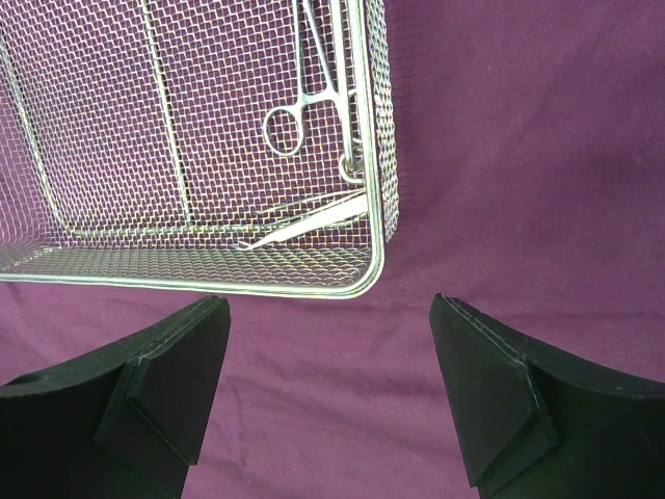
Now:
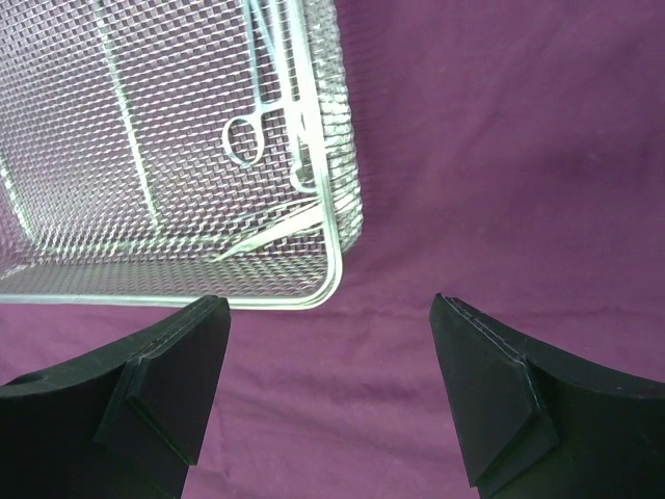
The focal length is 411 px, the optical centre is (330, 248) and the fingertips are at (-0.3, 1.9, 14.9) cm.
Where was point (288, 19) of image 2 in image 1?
[346, 10]
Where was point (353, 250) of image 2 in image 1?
[390, 243]
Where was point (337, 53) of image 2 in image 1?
[384, 47]
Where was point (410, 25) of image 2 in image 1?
[461, 22]
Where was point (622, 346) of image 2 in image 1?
[656, 351]
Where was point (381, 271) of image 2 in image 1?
[414, 267]
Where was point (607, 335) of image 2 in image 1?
[641, 339]
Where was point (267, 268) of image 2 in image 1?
[301, 258]
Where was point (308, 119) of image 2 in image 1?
[362, 109]
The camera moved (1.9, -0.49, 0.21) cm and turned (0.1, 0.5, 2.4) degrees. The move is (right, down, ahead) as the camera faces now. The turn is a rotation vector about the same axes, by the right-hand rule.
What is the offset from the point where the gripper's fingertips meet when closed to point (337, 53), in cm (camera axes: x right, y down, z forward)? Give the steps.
Same point in image 1: (384, 47)
Lens distortion: small
With the camera's turn undone = (384, 47) rotated by (-0.1, -0.5, -2.4) degrees = (372, 46)
Disparity in x = 372 − 337 = 35 px
Pixels from centre = 372 − 330 = 42 px
Depth = (focal length × move right − pixels from centre × move ahead) / disparity = (411 × 1.9 − 42 × 0.21) / 35 = (780.9 − 8.82) / 35 = 772.08 / 35 = 22.1 cm
Right of the camera = (x − centre x) × depth / focal length = (337 − 330) × 22.1 / 411 = 0.4 cm
Down from the camera = (y − centre y) × depth / focal length = (53 − 248) × 22.1 / 411 = -10.5 cm
From the fingertips = (right, down, depth) − fingertips = (0.4, -10.5, 22.1) − (-0.3, 1.9, 14.9) = (0.7, -12.4, 7.2) cm
Between the fingers? no
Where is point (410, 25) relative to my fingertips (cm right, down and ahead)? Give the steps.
Same point in image 1: (461, 22)
Lens distortion: small
With the camera's turn undone = (461, 22) rotated by (-0.1, -0.5, -2.4) degrees = (447, 18)
Disparity in x = 447 − 410 = 37 px
Pixels from centre = 447 − 330 = 117 px
Depth = (focal length × move right − pixels from centre × move ahead) / disparity = (411 × 1.9 − 117 × 0.21) / 37 = (780.9 − 24.57) / 37 = 756.33 / 37 = 20.4 cm
Right of the camera ≈ 4.1 cm
Down from the camera ≈ -11.2 cm
From the fingertips = (right, down, depth) − fingertips = (4.1, -11.2, 20.4) − (-0.3, 1.9, 14.9) = (4.4, -13.1, 5.5) cm
Between the fingers? no
